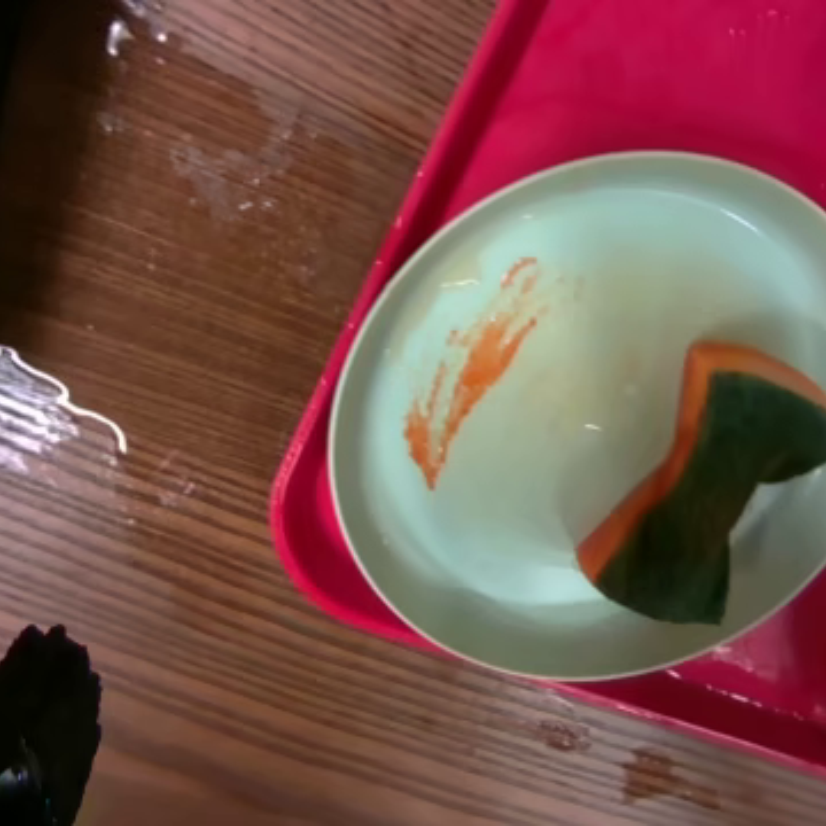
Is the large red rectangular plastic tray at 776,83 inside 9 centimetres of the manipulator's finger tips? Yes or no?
No.
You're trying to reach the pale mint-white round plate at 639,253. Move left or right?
Right.
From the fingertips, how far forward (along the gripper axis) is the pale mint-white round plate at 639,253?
15.9 centimetres.
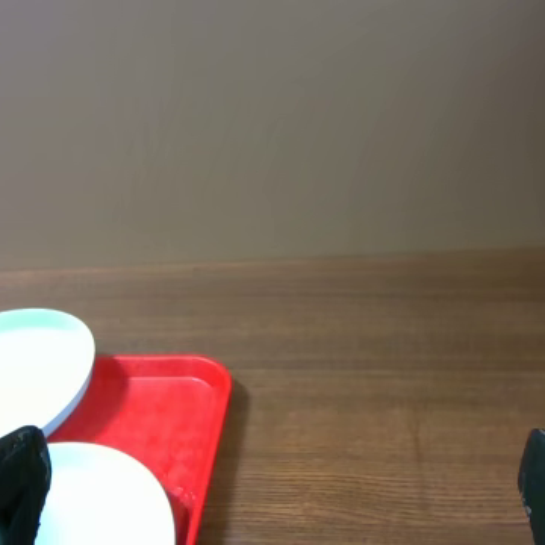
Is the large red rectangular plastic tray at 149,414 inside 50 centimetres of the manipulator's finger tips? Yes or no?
Yes.
